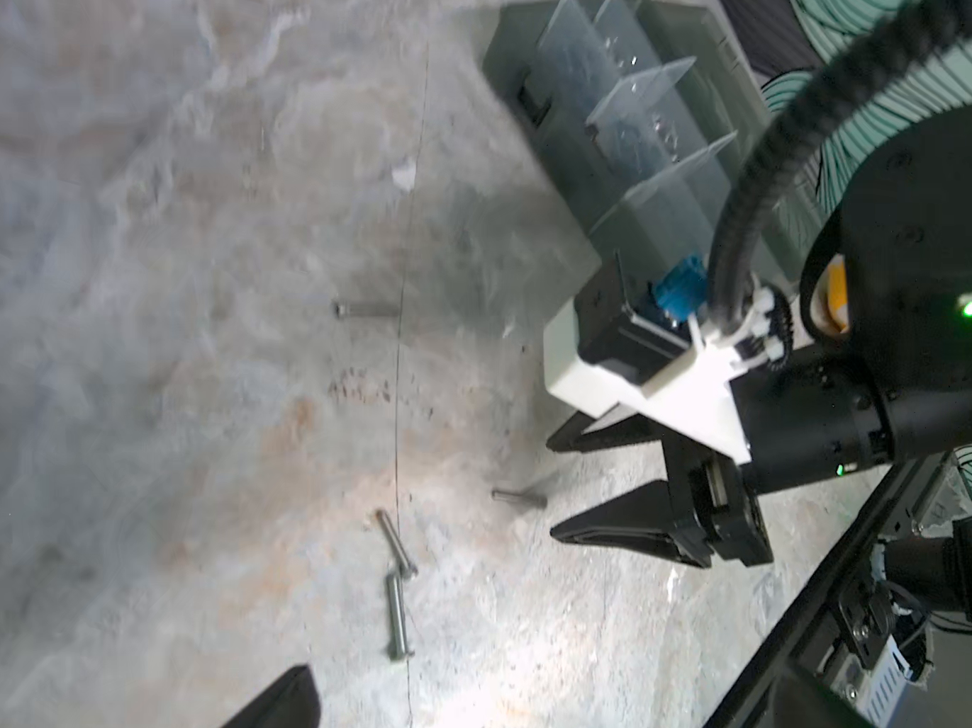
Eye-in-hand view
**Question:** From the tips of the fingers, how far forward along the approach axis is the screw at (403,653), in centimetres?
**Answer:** Around 9.6 centimetres.

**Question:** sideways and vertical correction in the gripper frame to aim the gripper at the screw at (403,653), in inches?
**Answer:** 2.8 inches to the left / 4.7 inches down.

